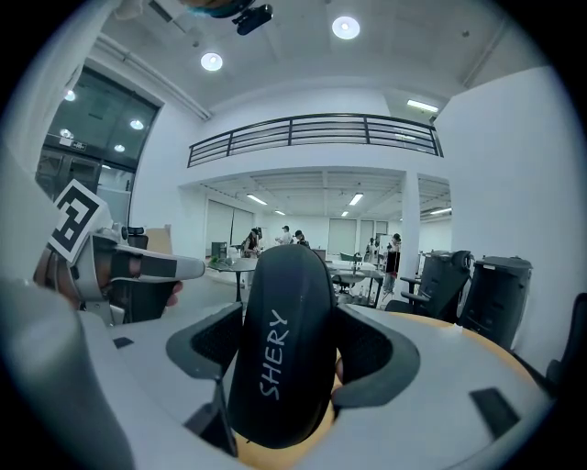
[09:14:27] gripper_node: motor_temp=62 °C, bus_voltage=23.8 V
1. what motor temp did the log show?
62 °C
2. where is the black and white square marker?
it's on the grey and white handheld device at the left.
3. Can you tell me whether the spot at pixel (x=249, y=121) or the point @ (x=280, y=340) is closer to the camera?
The point @ (x=280, y=340) is closer.
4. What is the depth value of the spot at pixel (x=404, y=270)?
It's roughly 1.85 metres from the lens.
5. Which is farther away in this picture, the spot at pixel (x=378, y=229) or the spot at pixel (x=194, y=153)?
It would be the spot at pixel (x=378, y=229).
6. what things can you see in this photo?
there's a black object held in gripper jaws, another handheld gripper, office chairs, tables, some people, a balcony railing and ceiling lights.
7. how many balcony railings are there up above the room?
just one
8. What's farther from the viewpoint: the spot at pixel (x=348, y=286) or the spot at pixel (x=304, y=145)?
The spot at pixel (x=348, y=286) lies farther out.
